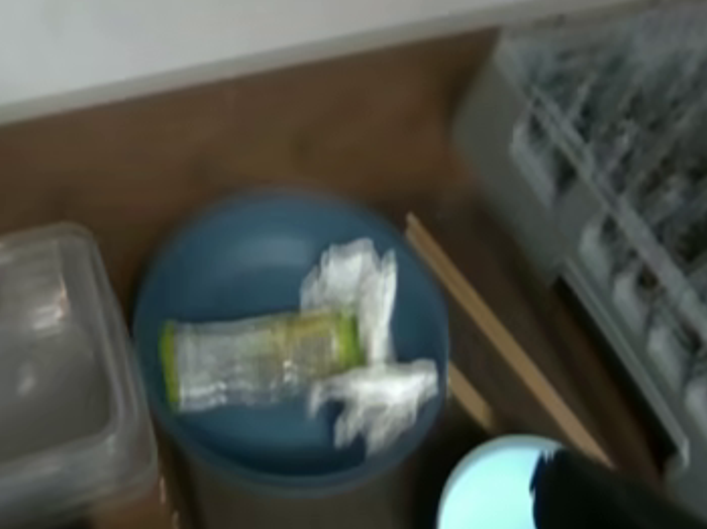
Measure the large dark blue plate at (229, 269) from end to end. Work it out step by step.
Real size ≈ 19.7 cm
Opposite edges: (136, 342), (447, 342)
Size in pixels = 447 - 136 = 311 px
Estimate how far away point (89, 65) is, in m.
0.53
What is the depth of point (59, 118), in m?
0.56
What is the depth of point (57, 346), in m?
0.45
